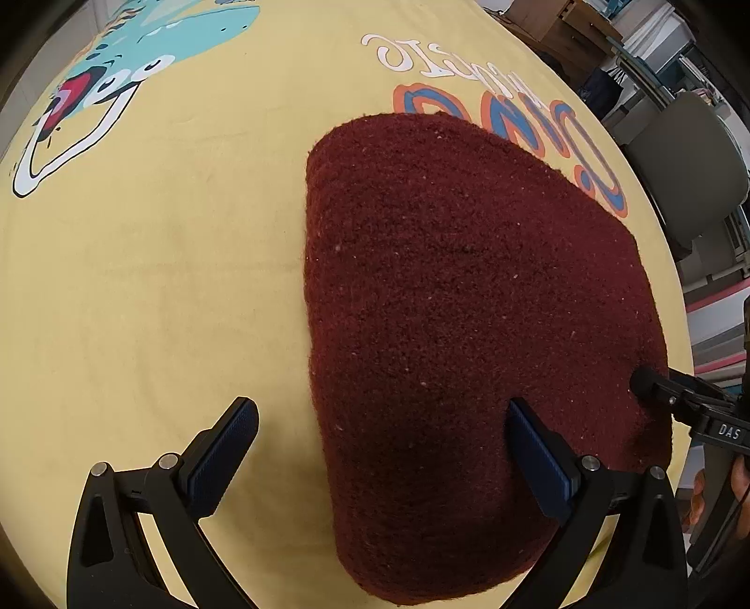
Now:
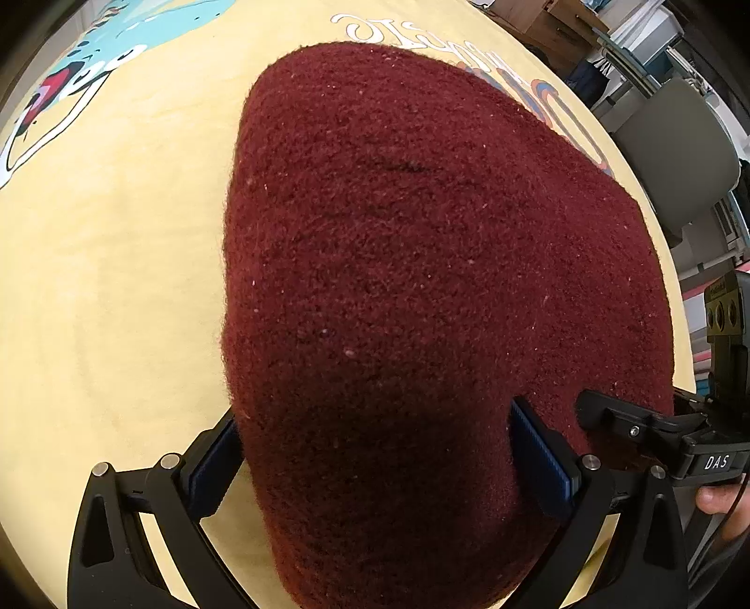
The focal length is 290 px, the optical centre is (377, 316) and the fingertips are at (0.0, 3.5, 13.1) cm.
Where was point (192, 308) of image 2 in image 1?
[259, 338]
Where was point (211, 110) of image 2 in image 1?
[258, 142]
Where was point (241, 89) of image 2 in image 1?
[286, 123]
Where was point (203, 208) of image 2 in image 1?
[263, 245]
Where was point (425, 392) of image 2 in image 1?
[469, 408]
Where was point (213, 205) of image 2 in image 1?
[273, 244]
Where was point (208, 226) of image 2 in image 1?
[269, 263]
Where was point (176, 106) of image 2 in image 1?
[219, 132]
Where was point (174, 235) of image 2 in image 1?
[235, 269]
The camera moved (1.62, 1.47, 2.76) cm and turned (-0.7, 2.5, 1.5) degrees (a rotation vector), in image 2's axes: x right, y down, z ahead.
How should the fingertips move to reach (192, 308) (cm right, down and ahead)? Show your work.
Same point in image 1: (259, 338)
Lens distortion: too large to triangulate
Depth by eye ≈ 11.1 cm
Right of the camera ≈ -8.3 cm
Down from the camera ≈ -0.3 cm
Offset = (right, down, depth) - fingertips = (-8.3, -0.3, 11.1) - (0.0, 3.5, 13.1) = (-8.3, -3.8, -2.0) cm
Would the fingertips close on that exact spot? no
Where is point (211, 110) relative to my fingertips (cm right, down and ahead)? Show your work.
Same point in image 1: (258, 142)
Lens distortion: too large to triangulate
Depth by eye ≈ 13.3 cm
Right of the camera ≈ -11.1 cm
Down from the camera ≈ -13.8 cm
Offset = (right, down, depth) - fingertips = (-11.1, -13.8, 13.3) - (0.0, 3.5, 13.1) = (-11.1, -17.3, 0.2) cm
Would the fingertips close on that exact spot? no
